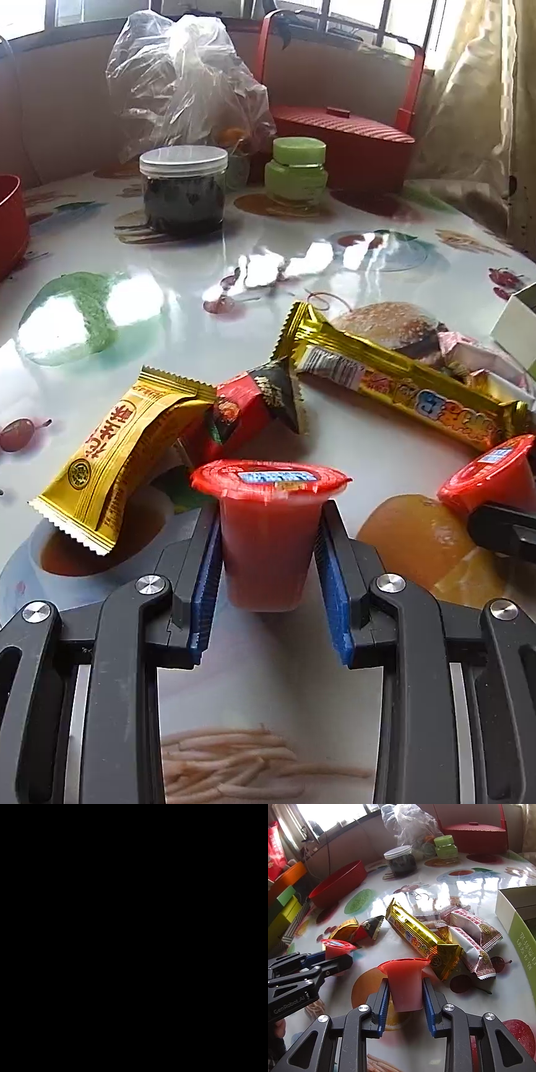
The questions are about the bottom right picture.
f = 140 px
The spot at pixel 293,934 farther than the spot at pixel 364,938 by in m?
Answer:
0.16 metres
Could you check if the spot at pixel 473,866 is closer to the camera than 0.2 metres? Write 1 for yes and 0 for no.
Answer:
0
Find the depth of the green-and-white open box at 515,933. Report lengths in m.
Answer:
0.10 metres
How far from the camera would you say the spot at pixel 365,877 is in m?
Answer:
0.40 metres
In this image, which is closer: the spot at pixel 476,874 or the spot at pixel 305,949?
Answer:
the spot at pixel 476,874
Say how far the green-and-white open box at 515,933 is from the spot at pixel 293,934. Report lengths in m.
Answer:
0.56 metres
